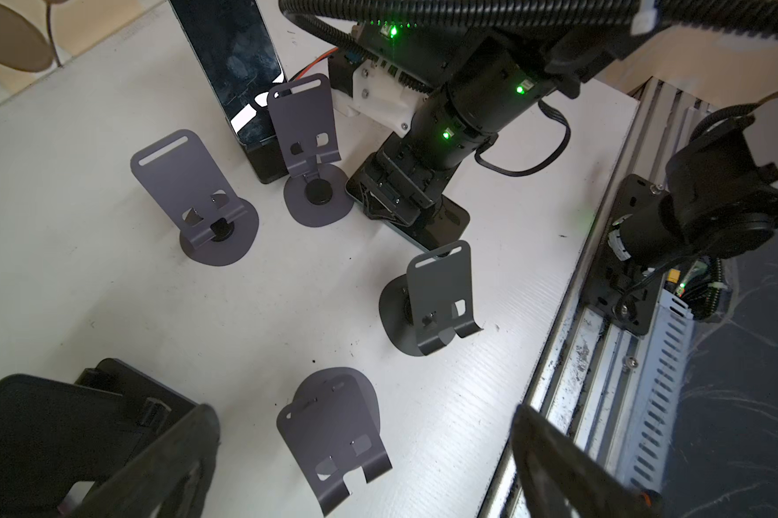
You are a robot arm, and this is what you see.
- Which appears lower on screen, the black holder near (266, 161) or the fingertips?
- the fingertips
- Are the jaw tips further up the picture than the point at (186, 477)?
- yes
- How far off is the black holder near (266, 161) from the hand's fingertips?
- approx. 30.8 cm
